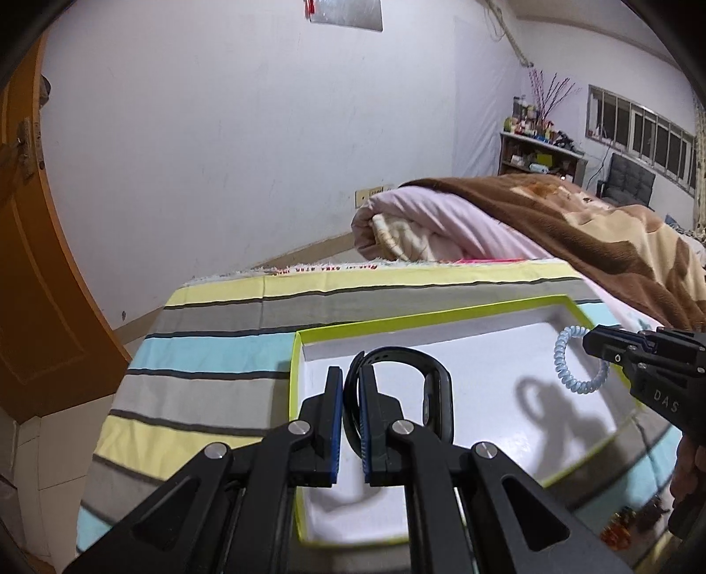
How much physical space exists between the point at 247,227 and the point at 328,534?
115.2cm

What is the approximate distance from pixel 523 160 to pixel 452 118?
88.5 cm

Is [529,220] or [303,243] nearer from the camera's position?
[529,220]

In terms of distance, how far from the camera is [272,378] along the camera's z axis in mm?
207

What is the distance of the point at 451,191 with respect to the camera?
0.550 meters

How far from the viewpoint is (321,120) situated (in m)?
0.977

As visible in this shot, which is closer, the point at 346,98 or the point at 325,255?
the point at 346,98

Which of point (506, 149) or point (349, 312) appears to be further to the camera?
point (506, 149)

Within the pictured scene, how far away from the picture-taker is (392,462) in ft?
0.226

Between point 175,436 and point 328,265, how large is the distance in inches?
9.92

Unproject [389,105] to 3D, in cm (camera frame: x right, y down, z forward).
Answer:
(20.2, -99.4, 108.9)

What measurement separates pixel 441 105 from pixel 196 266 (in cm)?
160.3

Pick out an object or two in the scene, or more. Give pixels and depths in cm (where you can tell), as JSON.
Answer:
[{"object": "striped cloth", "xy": [212, 318], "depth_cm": 26.5}, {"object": "black band", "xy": [397, 398]}]

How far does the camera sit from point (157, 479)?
127 millimetres

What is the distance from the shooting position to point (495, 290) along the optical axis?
28.3 centimetres

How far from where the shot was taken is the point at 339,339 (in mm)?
211

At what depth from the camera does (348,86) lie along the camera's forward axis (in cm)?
93.5

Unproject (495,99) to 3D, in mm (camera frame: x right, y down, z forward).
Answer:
(1134, -1579, 1420)
